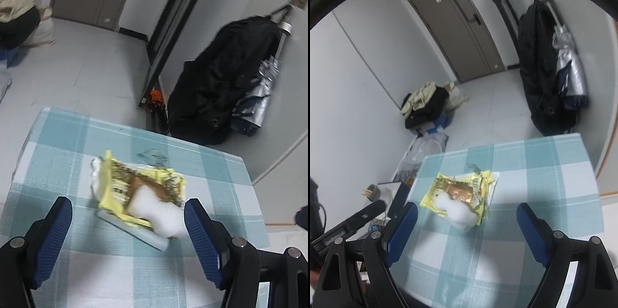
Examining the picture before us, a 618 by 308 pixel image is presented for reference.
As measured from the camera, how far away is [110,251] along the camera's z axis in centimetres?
22.0

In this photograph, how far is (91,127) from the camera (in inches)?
12.88

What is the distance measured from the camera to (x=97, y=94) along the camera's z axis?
1.128m

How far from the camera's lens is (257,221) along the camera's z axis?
14.18 inches

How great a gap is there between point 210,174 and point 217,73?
0.265 m

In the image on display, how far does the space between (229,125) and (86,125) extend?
396 millimetres

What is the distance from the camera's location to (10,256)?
0.057 m

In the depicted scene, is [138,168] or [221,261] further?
[138,168]

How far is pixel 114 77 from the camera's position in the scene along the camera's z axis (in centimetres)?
132.6

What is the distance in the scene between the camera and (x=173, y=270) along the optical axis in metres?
0.237

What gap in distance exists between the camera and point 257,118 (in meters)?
0.466

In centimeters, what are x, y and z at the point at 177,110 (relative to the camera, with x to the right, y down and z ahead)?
(7.6, -13.3, 62.4)

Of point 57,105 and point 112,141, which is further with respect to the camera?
point 57,105

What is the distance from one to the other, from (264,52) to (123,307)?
59.0cm

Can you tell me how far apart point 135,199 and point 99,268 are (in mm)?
91

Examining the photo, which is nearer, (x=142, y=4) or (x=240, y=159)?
(x=240, y=159)

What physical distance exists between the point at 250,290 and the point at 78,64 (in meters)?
1.499

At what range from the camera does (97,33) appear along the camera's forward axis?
183.6 cm

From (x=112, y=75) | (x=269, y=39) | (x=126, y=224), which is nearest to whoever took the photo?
(x=126, y=224)

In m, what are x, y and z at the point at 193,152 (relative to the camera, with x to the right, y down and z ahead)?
(0.079, -0.004, 0.403)

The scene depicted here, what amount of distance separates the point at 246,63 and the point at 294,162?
28.7cm

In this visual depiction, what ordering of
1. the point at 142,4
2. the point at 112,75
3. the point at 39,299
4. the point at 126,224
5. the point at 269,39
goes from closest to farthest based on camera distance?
1. the point at 39,299
2. the point at 126,224
3. the point at 269,39
4. the point at 112,75
5. the point at 142,4

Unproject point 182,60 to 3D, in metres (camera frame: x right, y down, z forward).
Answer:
(0.175, -0.527, 1.076)
